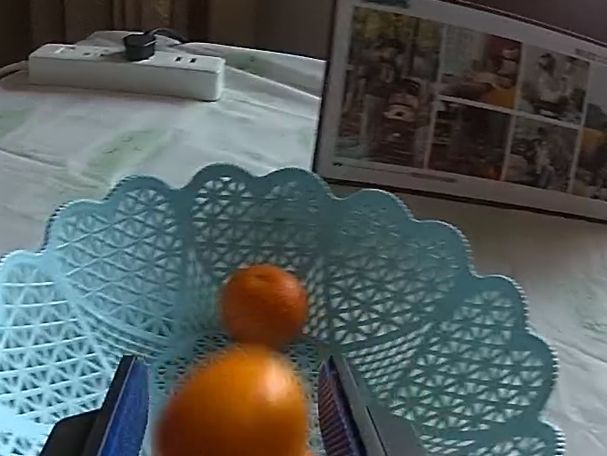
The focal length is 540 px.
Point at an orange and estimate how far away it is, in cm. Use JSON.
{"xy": [261, 297], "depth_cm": 22.9}
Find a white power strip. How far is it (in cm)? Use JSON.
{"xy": [82, 67], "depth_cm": 47.0}
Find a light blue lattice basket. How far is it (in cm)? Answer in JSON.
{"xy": [130, 269], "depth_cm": 24.7}
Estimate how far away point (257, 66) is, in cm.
53.1
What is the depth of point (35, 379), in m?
0.186
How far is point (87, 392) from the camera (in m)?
0.204
